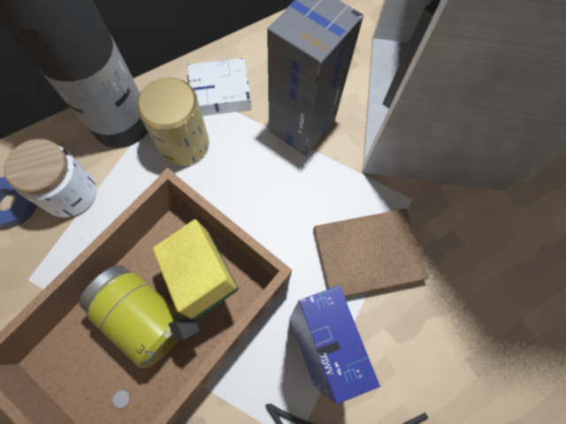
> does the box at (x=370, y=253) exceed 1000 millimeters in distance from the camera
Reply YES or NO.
NO
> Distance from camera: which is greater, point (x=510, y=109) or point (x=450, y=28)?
point (x=510, y=109)
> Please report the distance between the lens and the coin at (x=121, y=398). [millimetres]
481 millimeters
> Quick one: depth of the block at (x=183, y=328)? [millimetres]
436 millimeters
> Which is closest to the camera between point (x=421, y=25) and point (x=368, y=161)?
point (x=421, y=25)
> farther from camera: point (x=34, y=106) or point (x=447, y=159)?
point (x=34, y=106)
